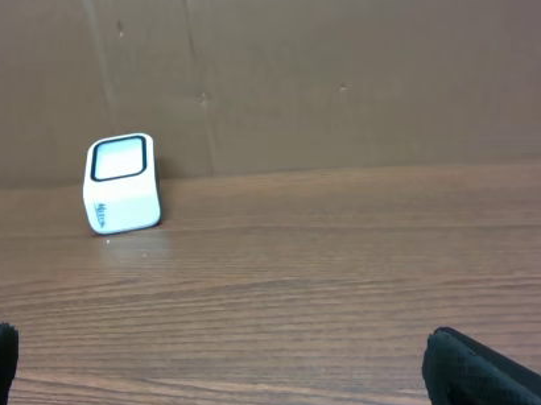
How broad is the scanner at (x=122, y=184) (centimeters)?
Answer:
Approximately 8.9 cm.
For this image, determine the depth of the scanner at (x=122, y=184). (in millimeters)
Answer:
Approximately 515 mm.
